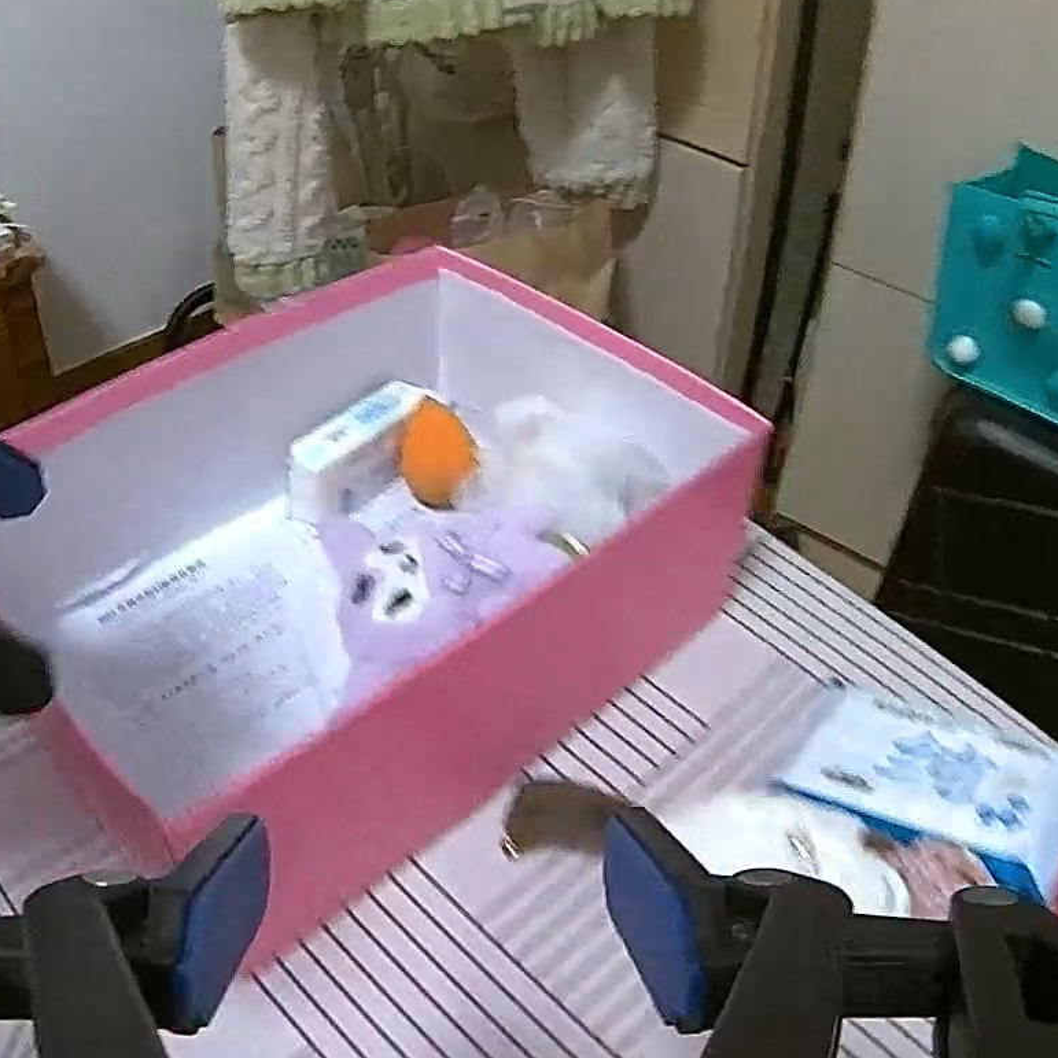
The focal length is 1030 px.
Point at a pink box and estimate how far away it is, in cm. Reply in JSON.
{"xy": [448, 737], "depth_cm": 33.8}
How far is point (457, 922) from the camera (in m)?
0.360
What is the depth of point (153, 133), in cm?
144.9
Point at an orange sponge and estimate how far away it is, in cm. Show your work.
Pixel: (435, 450)
Endpoints: (409, 490), (460, 418)
Size in pixels = √((460 - 409)² + (490 - 418)²) = 88 px
Actual size ≈ 4.3 cm
Distance from the camera = focal length · actual size / size in pixels = 1030 · 4.3 / 88 = 50.3 cm
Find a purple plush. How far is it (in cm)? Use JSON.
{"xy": [432, 566], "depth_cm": 42.2}
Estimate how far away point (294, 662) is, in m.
0.443
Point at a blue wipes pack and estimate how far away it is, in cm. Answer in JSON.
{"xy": [926, 767], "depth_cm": 36.6}
